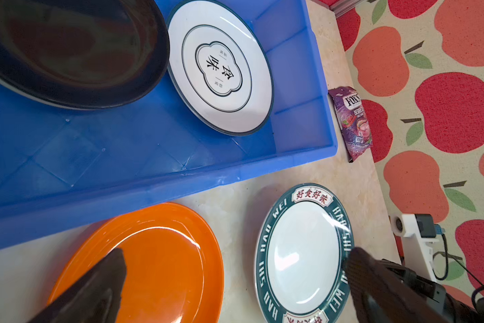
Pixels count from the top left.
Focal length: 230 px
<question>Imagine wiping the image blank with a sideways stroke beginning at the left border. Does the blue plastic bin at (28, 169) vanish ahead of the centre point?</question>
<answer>Yes.</answer>
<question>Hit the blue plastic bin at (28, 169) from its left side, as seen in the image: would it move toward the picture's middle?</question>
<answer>Yes.</answer>
